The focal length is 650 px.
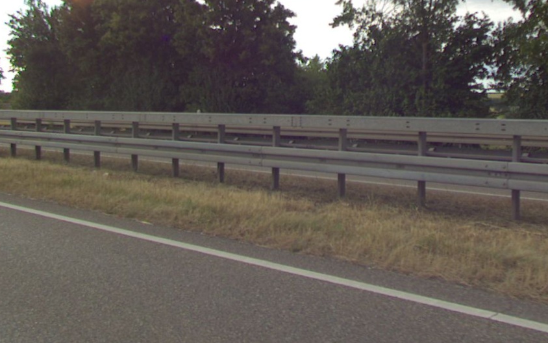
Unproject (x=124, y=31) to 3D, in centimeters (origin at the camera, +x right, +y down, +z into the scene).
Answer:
(-735, -665, 3145)

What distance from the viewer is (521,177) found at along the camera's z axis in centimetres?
746

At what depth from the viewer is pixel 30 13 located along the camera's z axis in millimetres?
40629

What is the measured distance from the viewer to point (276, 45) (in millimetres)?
26792

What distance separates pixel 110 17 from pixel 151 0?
3.15 m

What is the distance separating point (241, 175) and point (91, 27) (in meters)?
27.2

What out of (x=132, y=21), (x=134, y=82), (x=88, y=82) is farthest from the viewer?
(x=88, y=82)

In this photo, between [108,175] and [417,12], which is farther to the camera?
[417,12]

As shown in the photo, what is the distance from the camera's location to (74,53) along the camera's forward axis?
35428 mm

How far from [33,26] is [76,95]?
4.70 meters

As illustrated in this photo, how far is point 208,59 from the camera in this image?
98.6 feet

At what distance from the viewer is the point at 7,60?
1565 inches

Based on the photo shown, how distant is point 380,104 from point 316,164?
1378 centimetres

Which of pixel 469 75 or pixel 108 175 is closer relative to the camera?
pixel 108 175

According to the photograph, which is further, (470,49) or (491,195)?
(470,49)

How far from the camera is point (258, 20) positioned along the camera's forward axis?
3055 cm

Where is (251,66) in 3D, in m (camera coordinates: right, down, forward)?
(-0.98, -4.42, 27.94)

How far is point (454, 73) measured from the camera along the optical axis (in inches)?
830

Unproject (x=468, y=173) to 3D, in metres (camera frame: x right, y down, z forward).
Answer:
(2.36, 0.02, 7.85)

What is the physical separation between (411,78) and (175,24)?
14.3m

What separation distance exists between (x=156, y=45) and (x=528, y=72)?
18.8m

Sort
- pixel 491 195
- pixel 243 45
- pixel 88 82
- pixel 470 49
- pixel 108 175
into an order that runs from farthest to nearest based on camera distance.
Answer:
pixel 88 82
pixel 243 45
pixel 470 49
pixel 108 175
pixel 491 195

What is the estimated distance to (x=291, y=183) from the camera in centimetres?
1133
